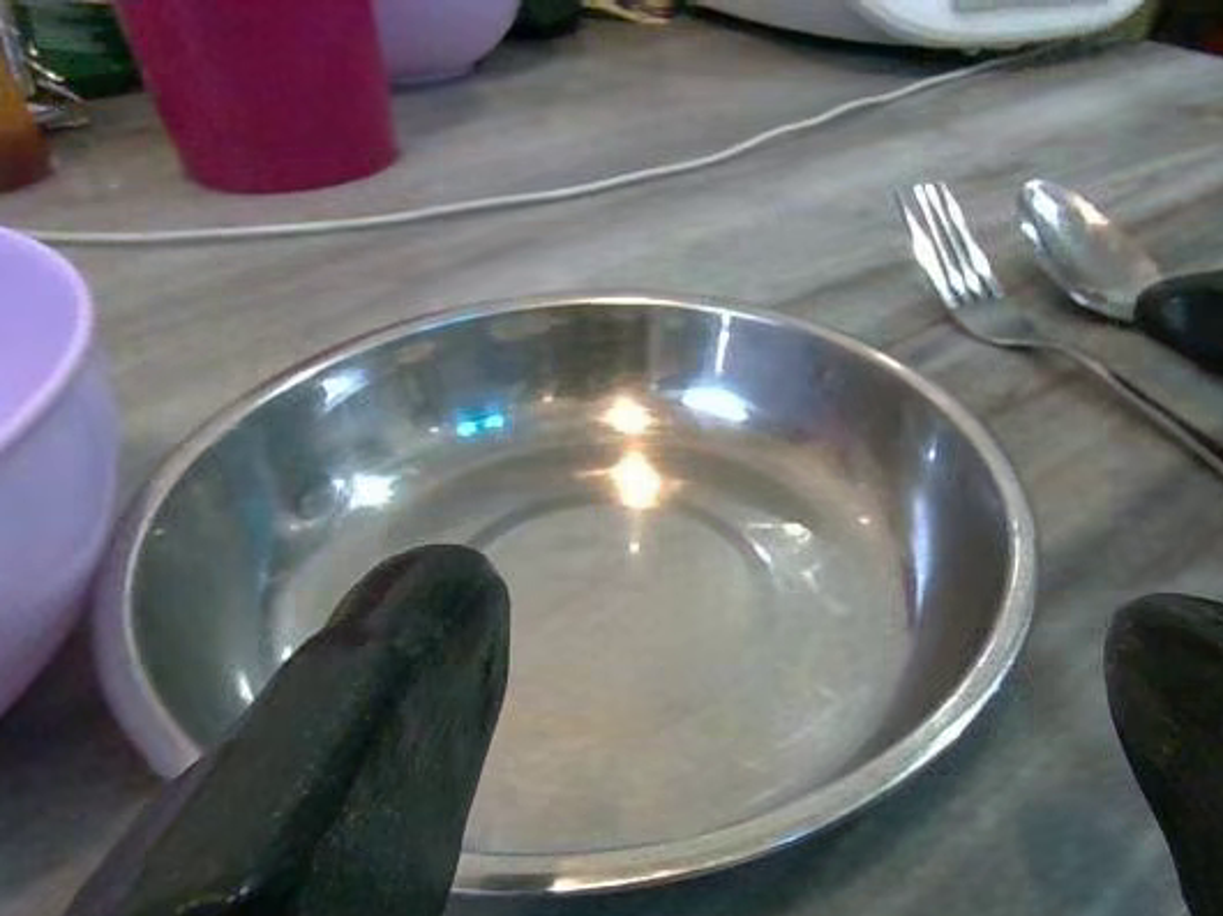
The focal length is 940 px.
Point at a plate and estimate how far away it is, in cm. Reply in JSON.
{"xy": [624, 577], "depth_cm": 19.9}
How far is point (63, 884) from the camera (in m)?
0.15
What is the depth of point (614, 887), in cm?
11.6
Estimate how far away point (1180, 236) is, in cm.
36.0
